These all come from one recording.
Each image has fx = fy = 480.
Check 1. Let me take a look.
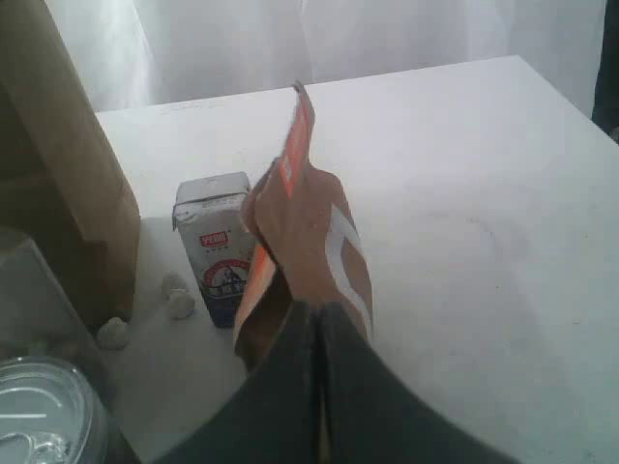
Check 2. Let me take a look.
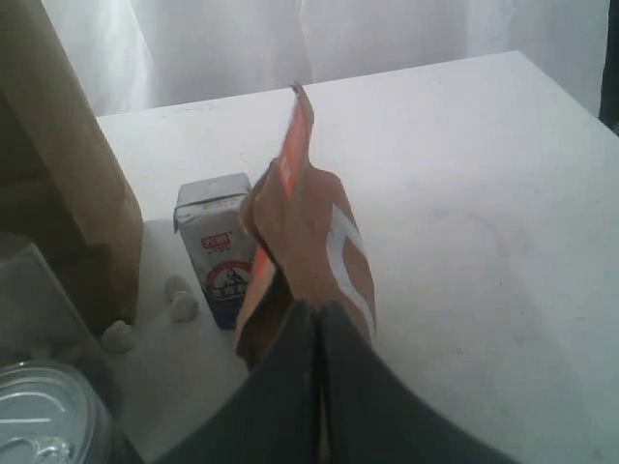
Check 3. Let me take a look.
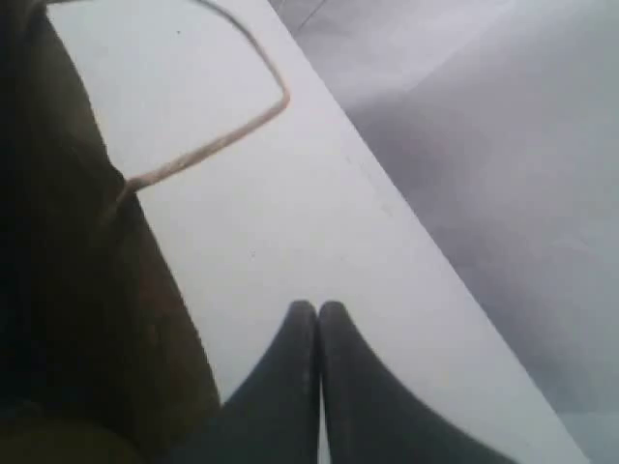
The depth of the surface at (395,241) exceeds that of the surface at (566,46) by 0.101 m.
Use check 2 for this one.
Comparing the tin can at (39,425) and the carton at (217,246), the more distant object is the carton.
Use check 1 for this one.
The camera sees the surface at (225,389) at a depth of 0.305 m.
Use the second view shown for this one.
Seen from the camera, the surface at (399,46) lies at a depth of 0.761 m.
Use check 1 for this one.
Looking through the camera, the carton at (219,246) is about 0.303 m away.
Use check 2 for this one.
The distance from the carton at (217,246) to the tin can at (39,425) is 0.147 m.
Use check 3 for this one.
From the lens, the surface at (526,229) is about 0.576 m away.
